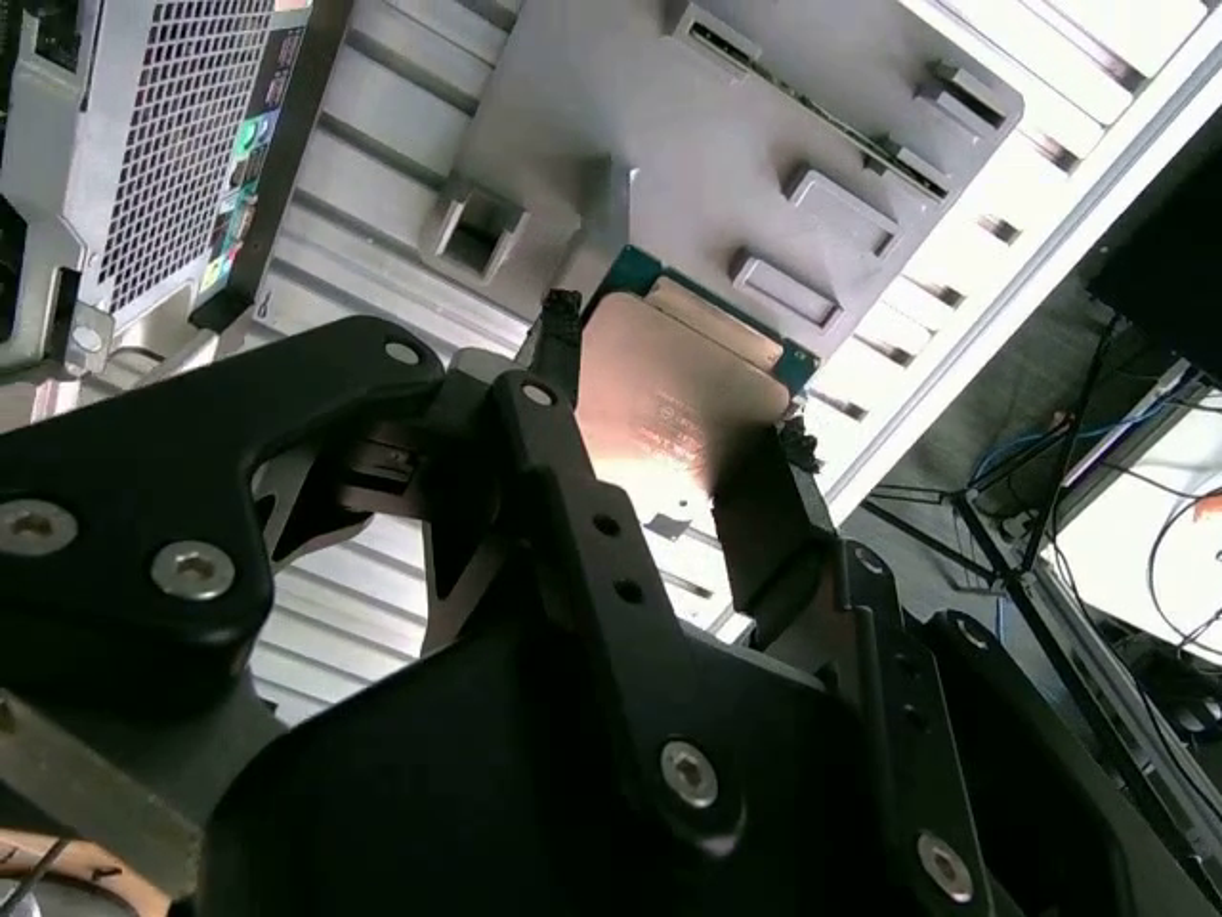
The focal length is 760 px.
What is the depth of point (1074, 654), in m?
1.094
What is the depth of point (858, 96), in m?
0.339
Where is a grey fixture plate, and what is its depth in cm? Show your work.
Pixel: (596, 85)
Edge pixels: (471, 130), (962, 190)
Apparent size = √((962 − 471)² + (190 − 130)²) = 495 px
Physical size ≈ 22.5 cm
Depth = focal length × physical size / apparent size = 760 × 22.5 / 495 = 34.5 cm
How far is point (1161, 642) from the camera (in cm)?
159.6
